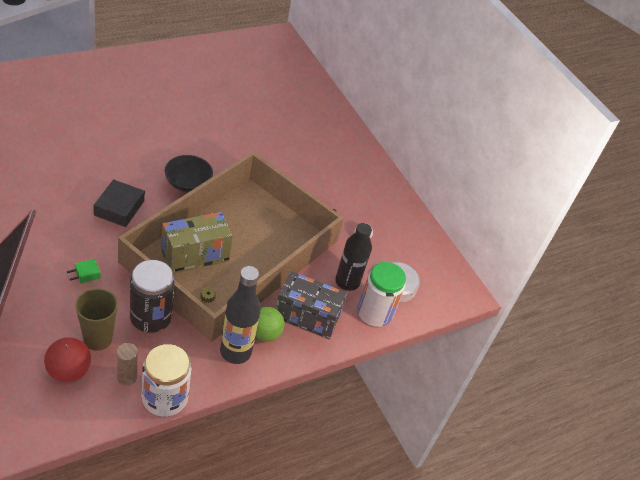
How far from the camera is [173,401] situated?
1401 millimetres

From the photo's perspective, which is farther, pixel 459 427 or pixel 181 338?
pixel 459 427

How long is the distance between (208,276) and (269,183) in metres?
0.280

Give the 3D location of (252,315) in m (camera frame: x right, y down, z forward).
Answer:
(-0.117, 0.131, 1.434)

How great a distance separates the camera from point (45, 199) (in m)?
1.717

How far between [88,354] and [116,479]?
787mm

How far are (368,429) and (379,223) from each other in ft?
2.431

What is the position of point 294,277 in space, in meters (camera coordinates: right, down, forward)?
(-0.049, 0.072, 1.599)

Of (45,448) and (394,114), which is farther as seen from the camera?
(394,114)

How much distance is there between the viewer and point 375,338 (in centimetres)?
162.8

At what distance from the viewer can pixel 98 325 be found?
1430mm

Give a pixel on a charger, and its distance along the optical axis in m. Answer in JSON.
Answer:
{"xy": [86, 271], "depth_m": 1.585}

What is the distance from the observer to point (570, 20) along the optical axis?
3990 mm

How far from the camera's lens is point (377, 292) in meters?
1.570

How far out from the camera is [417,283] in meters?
1.695

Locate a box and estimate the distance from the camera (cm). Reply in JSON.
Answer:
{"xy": [310, 304], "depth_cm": 156.2}

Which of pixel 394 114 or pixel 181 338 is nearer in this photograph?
pixel 181 338

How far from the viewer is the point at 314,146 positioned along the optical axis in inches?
77.63

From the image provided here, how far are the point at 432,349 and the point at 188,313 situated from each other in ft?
2.350
